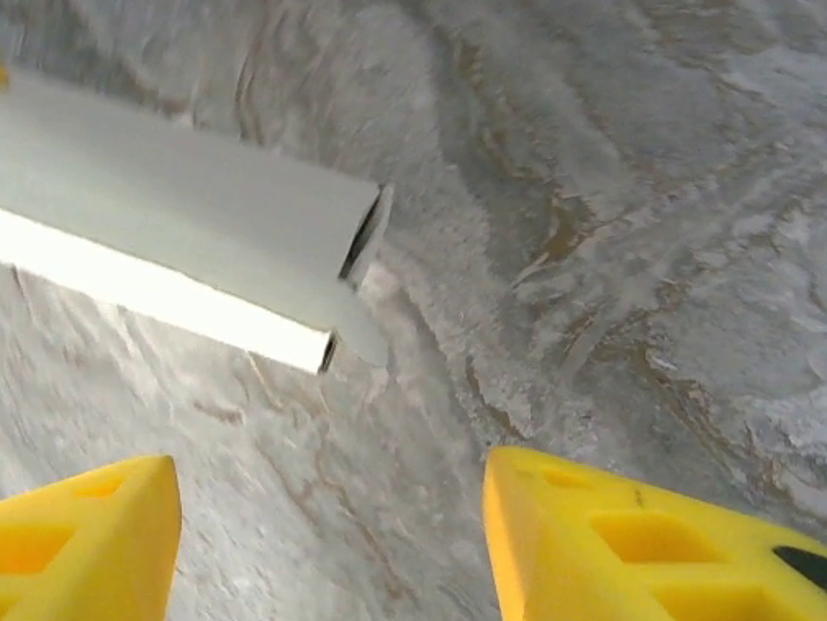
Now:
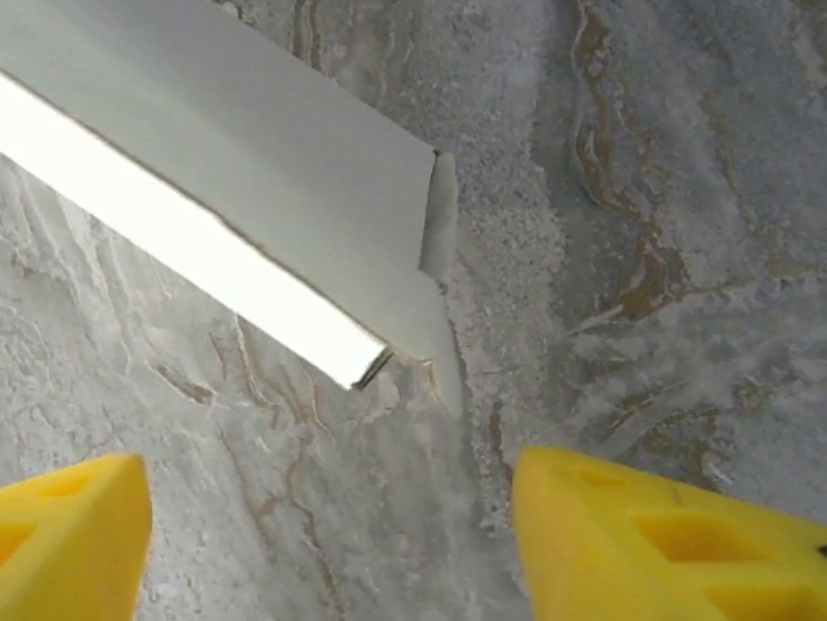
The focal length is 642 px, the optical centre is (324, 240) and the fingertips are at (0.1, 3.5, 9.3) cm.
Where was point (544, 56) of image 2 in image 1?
[434, 80]
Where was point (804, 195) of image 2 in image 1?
[667, 125]
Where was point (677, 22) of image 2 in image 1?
[529, 25]
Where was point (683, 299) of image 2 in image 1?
[594, 233]
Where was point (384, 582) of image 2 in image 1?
[415, 528]
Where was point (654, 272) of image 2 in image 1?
[565, 219]
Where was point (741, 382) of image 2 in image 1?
[659, 285]
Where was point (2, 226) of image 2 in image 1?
[51, 330]
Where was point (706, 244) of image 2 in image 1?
[600, 186]
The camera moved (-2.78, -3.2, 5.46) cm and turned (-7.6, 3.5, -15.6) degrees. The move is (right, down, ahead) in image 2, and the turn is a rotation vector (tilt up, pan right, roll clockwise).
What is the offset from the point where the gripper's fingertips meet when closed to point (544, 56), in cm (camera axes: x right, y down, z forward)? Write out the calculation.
In image 1: (434, 80)
Lens distortion: small
Without the rotation = (434, 80) rotated by (7.6, -3.5, 15.6) degrees = (450, 21)
Shift in x = 450 - 544 = -94 px
Pixels from centre = 450 - 324 = 126 px
Depth = (focal length · move right - pixels from centre · move ahead) / shift = (642 · (-2.78) - 126 · 5.46) / (-94) = (-1784.76 - 687.96) / (-94) = -2472.72 / (-94) = 26.3 cm
Right of the camera = (x - centre x) · depth / focal length = (544 - 324) · 26.3 / 642 = 9.0 cm
Down from the camera = (y - centre y) · depth / focal length = (56 - 240) · 26.3 / 642 = -7.5 cm
Offset = (right, down, depth) - fingertips = (9.0, -7.5, 26.3) - (0.1, 3.5, 9.3) = (8.9, -11.0, 17.0) cm
Between the fingers? no
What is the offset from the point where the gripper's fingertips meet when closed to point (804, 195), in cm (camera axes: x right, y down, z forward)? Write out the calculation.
In image 1: (667, 125)
Lens distortion: small
Without the rotation = (667, 125) rotated by (7.6, -3.5, 15.6) degrees = (655, 133)
Shift in x = 655 - 804 = -149 px
Pixels from centre = 655 - 324 = 331 px
Depth = (focal length · move right - pixels from centre · move ahead) / shift = (642 · (-2.78) - 331 · 5.46) / (-149) = (-1784.76 - 1807.26) / (-149) = -3592.02 / (-149) = 24.1 cm
Right of the camera ≈ 18.3 cm
Down from the camera ≈ -1.7 cm
Offset = (right, down, depth) - fingertips = (18.3, -1.7, 24.1) - (0.1, 3.5, 9.3) = (18.2, -5.2, 14.8) cm
Between the fingers? no
